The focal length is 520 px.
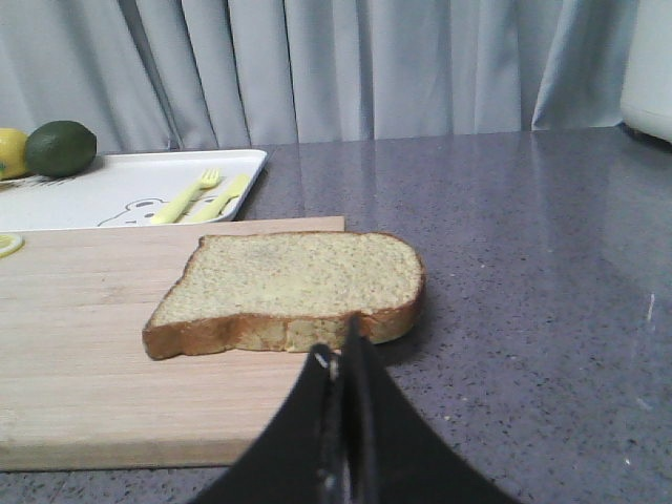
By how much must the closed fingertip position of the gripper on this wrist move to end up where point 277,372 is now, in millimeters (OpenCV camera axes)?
(-29, 30, 126)

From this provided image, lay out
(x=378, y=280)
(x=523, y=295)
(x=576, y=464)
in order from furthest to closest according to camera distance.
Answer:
(x=523, y=295) > (x=378, y=280) > (x=576, y=464)

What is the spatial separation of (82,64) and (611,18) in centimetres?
71.0

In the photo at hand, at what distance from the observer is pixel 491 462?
0.21 metres

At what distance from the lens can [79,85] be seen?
74.3 centimetres

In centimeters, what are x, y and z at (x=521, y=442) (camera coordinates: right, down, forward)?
(7.8, 8.4, 21.6)

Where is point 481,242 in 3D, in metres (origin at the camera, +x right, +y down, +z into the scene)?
(0.116, 0.002, 0.404)

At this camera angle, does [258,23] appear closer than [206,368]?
No

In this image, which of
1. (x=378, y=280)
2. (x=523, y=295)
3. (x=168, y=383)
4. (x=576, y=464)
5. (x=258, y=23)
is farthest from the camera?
(x=258, y=23)

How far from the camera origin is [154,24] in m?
0.70

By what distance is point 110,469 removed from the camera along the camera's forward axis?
0.22 m

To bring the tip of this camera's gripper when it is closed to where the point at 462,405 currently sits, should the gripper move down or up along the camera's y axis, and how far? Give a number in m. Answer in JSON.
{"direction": "down", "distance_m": 0.044}

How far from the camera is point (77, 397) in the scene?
0.23 metres

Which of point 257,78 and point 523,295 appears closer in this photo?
point 523,295

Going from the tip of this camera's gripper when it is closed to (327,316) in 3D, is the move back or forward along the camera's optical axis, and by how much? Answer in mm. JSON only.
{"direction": "forward", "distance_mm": 134}

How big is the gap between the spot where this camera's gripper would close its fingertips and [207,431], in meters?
0.12

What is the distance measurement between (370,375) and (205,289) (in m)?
0.20

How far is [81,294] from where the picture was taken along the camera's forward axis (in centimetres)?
32.6

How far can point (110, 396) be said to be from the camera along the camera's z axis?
9.25 inches

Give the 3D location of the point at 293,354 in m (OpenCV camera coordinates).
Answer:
(-0.019, 0.057, 0.255)

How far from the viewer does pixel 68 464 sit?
215mm

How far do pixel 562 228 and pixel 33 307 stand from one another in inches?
15.09

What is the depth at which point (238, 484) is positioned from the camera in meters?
0.07

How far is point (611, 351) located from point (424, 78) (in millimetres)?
527

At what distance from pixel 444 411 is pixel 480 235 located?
0.21 m

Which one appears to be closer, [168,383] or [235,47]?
[168,383]

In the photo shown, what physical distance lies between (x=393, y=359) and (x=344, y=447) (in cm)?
17.8
